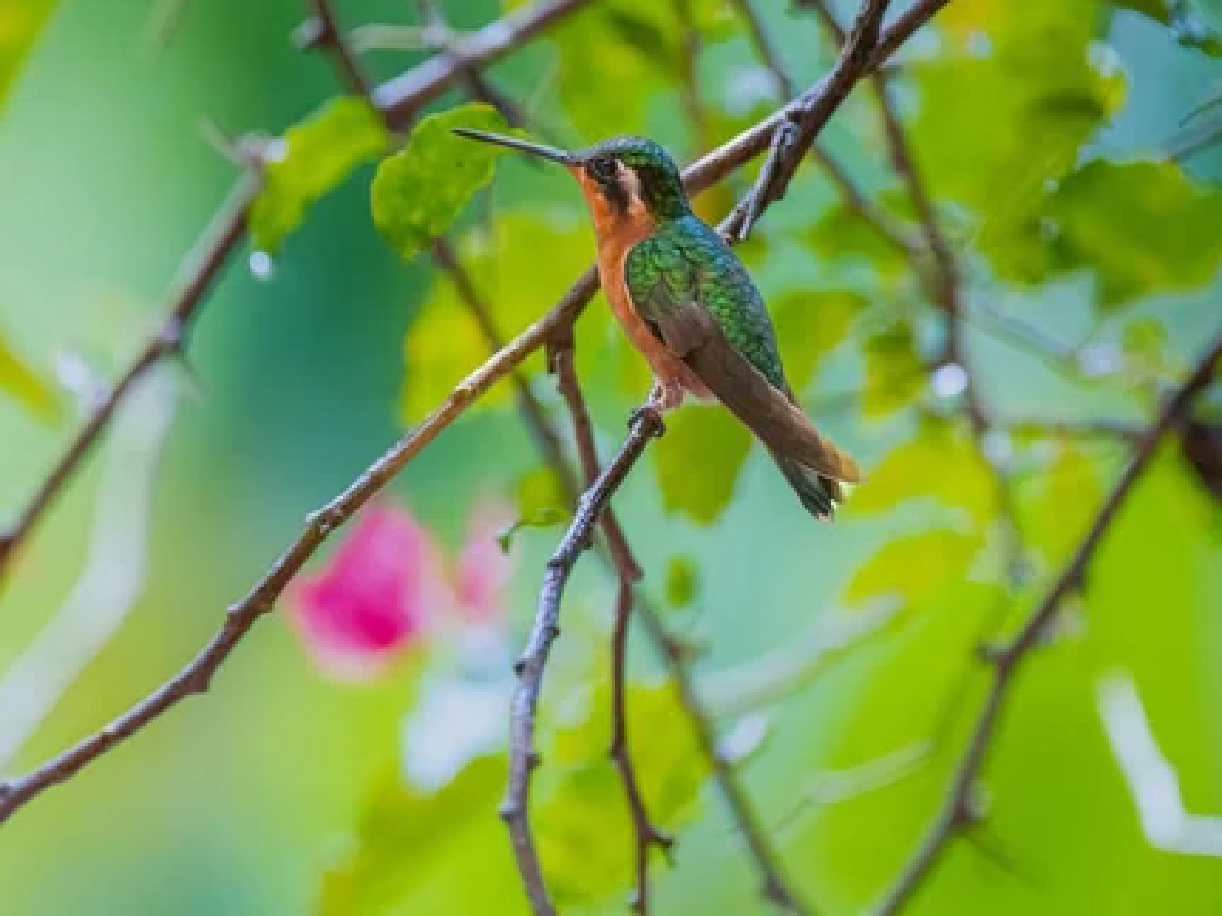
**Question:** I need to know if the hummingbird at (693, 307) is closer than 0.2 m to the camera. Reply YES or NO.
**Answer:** NO.

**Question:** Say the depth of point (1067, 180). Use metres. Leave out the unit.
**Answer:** 0.642

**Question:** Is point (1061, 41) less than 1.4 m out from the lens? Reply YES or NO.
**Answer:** YES.

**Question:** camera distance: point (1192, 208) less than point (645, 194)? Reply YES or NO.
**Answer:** NO.

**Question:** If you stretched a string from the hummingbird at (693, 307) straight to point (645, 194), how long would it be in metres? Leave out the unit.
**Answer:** 0.048

